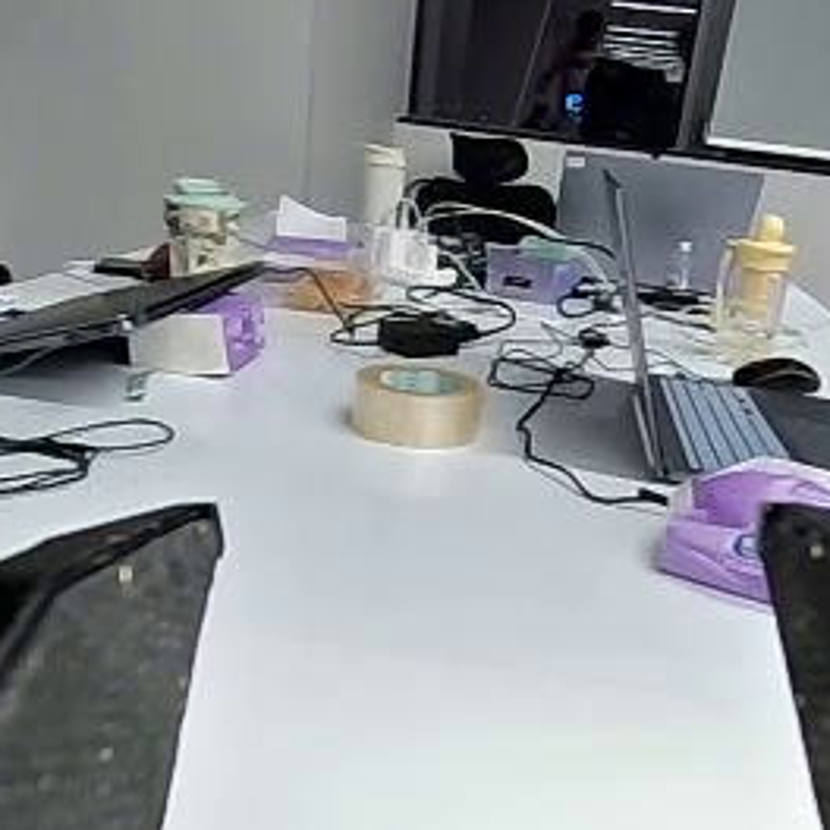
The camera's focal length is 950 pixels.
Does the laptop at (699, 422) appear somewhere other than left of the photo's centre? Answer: yes
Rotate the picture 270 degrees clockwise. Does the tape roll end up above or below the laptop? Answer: below
